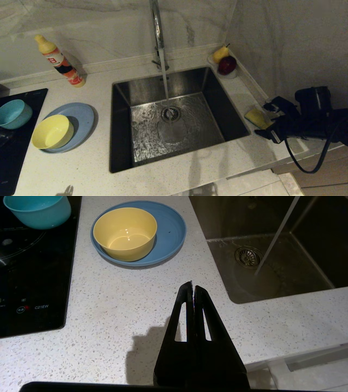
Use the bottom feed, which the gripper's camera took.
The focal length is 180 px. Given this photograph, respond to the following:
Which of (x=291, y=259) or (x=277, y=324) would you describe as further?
(x=291, y=259)

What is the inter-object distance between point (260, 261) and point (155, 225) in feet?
1.55

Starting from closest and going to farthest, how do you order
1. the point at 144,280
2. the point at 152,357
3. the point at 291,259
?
the point at 152,357
the point at 144,280
the point at 291,259

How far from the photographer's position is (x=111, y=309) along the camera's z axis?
296 millimetres

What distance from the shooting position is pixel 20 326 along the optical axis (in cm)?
27.3

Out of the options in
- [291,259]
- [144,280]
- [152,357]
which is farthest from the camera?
[291,259]

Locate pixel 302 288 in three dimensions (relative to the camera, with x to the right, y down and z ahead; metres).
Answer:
(0.430, -0.027, 0.589)

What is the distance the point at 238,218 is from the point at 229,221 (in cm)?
3.1

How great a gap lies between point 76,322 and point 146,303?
11.5cm

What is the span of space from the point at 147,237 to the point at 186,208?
139 millimetres

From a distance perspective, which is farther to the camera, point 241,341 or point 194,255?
point 194,255

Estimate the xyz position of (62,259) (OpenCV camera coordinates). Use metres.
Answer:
(-0.219, -0.072, 0.341)

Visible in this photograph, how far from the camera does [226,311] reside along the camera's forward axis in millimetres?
301

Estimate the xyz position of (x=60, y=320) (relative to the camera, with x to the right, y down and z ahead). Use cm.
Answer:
(-18.3, 3.8, 28.0)

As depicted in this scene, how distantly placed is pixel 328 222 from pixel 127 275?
2.252 ft

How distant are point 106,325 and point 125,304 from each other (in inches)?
1.81

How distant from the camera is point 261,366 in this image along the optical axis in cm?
29.1

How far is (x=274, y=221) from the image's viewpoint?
67.8cm

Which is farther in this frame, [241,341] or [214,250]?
[214,250]

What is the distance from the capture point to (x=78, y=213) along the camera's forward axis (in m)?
0.41

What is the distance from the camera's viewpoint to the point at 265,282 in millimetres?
601

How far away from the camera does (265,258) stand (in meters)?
0.64

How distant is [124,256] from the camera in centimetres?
32.3
